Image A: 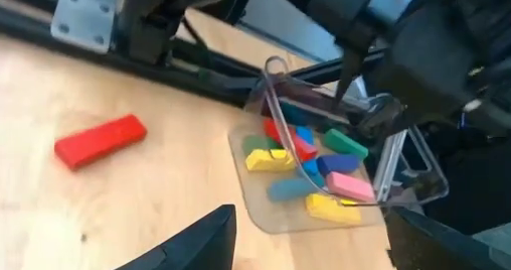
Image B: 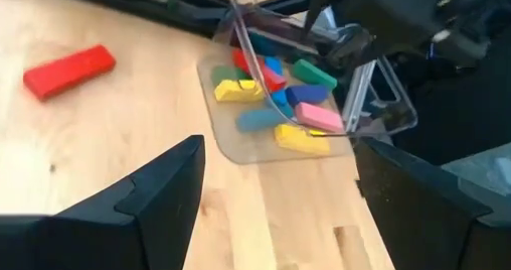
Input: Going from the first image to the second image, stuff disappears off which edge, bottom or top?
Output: top
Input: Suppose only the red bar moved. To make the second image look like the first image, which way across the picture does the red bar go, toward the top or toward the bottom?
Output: toward the bottom
